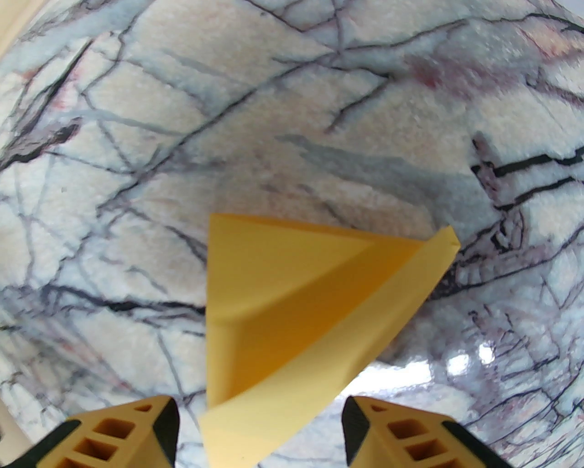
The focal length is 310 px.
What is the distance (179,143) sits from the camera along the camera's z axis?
0.110 meters

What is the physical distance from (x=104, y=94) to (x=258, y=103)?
0.077 meters

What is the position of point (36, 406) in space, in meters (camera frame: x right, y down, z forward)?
(-0.274, 0.205, 0.238)

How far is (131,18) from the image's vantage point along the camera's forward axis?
10.4 centimetres

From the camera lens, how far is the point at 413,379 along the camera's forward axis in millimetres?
102

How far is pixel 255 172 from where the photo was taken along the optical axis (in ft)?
0.340

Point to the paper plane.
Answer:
(296, 320)

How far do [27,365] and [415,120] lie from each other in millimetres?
353

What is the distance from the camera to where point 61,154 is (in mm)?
131

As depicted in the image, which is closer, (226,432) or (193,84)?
(193,84)

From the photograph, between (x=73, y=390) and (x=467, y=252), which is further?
(x=73, y=390)

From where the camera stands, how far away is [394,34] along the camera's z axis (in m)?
0.078

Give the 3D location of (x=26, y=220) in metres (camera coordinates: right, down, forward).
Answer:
(-0.156, -0.011, 0.153)

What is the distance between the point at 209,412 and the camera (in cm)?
13.1

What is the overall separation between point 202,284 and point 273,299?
3.1cm

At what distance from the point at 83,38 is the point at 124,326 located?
15.7cm

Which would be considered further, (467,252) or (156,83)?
(156,83)

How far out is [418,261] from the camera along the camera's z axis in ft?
0.290
